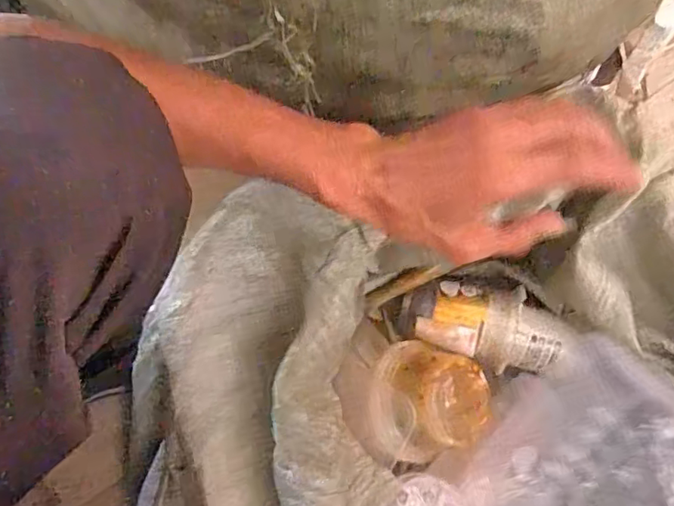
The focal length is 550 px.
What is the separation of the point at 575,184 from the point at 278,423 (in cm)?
29.3

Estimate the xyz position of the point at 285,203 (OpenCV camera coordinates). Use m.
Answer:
(-0.045, -0.043, 0.475)

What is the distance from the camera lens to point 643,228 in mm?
479

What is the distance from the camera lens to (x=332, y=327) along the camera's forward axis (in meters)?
0.457

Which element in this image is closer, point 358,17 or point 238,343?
point 358,17

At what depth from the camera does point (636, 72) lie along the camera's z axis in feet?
1.638

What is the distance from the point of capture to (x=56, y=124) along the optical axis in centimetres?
27.8

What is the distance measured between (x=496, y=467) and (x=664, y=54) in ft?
1.801

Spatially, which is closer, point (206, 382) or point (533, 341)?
point (206, 382)

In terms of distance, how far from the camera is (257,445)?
18.18 inches

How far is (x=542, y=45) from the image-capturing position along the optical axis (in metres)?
0.395

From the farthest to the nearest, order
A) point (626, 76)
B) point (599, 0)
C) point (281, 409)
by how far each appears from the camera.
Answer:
point (626, 76)
point (281, 409)
point (599, 0)

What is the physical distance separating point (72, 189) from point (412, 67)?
0.246m

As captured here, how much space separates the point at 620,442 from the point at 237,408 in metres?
0.291

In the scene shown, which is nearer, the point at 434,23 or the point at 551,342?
the point at 434,23

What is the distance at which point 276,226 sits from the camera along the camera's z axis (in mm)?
476

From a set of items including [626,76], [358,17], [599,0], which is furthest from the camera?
[626,76]

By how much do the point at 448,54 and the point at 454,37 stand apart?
18 mm

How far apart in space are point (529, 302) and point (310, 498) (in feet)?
0.894

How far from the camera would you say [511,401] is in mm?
515

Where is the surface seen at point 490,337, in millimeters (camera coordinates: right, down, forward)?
(148, 82, 533)

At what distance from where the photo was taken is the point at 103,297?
14.01 inches

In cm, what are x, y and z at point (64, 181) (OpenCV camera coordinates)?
(-14.9, -3.9, 30.3)
